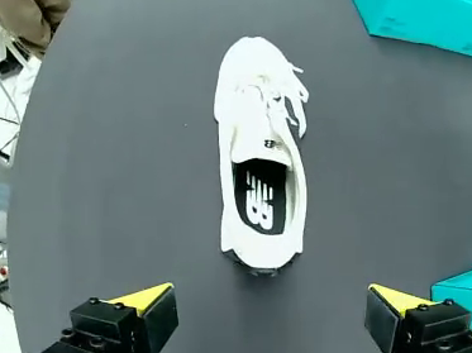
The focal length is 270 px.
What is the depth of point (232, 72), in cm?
28.0
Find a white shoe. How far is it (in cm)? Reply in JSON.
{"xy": [262, 177], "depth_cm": 28.5}
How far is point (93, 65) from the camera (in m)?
0.35
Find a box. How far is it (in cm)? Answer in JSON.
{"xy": [451, 13], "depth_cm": 30.4}
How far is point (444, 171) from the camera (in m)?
0.34
